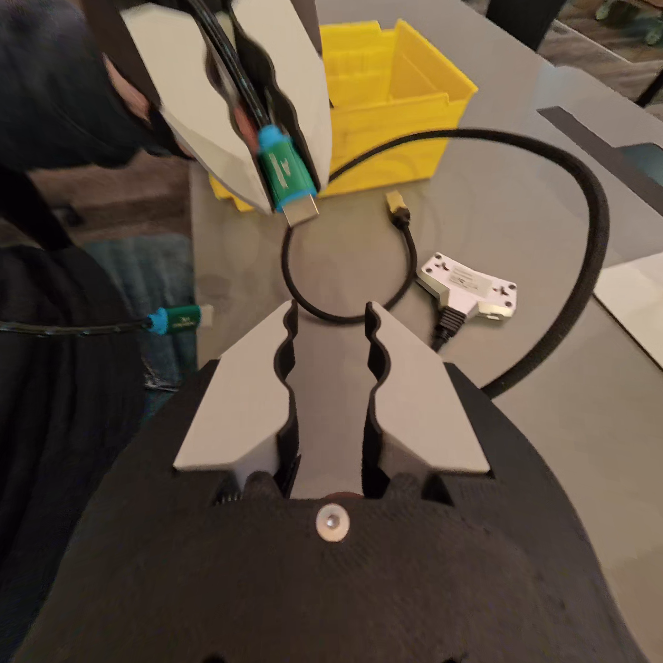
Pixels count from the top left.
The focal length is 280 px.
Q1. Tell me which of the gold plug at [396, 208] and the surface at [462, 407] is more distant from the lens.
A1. The gold plug at [396, 208]

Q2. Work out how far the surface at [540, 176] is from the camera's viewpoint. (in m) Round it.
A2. 0.39 m

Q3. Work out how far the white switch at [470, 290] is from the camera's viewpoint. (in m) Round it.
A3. 0.27 m

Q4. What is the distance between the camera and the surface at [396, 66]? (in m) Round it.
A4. 0.40 m

